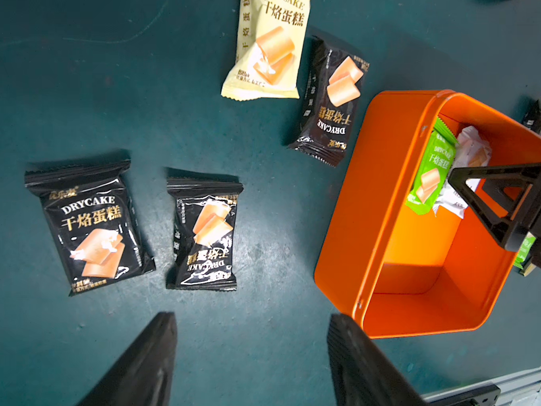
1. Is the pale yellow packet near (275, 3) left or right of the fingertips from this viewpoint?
Right.
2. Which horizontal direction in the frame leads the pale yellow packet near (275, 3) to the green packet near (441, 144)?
Right.
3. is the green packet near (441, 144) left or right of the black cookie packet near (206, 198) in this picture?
Right.
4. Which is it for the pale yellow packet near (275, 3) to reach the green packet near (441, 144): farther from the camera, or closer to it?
Farther.
